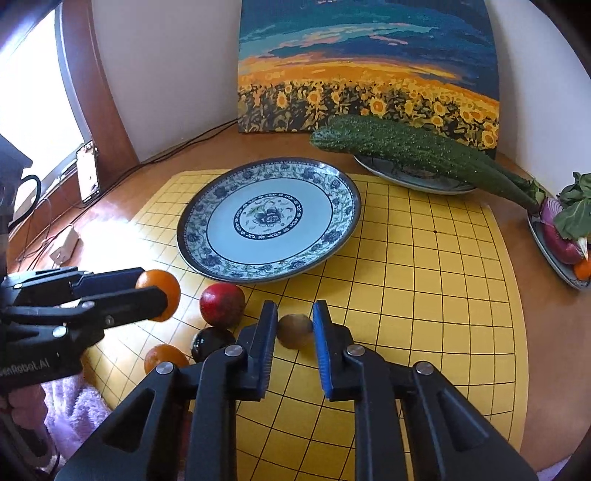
Query: Point x=423, y=277 — depth in centimetres? Digits only.
Result: 15.4
Query: Where in the image do you see a kiwi, and how far from the camera (in centimetres)?
Result: x=294, y=330, 12.1 centimetres
Query: From the camera, how far is point x=364, y=212 in centimetres? Digits only.
Result: 20.8
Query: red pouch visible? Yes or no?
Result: no
